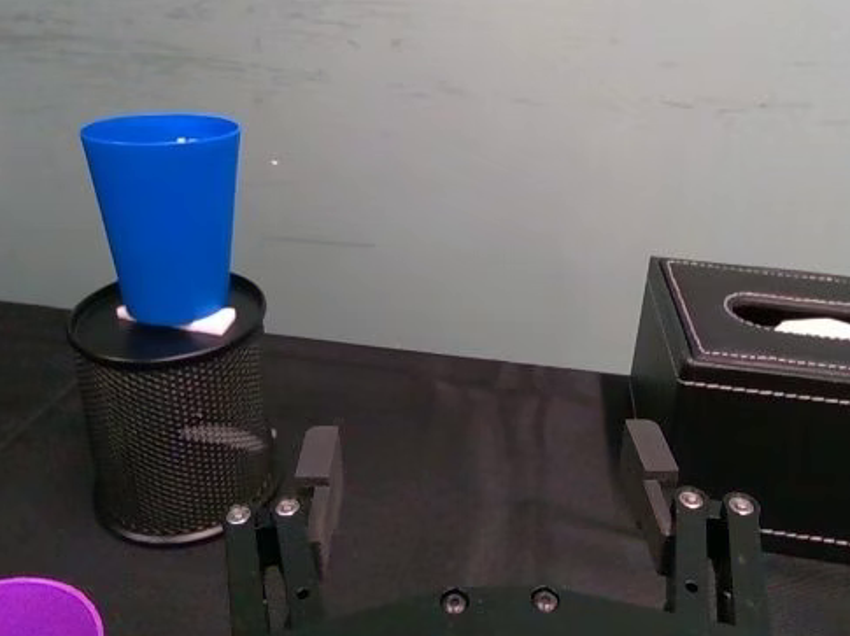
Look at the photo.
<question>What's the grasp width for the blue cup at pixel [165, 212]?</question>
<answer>2.0 in</answer>
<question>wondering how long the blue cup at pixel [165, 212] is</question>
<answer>3.7 in</answer>
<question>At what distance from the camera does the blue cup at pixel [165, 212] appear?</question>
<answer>10.5 in</answer>
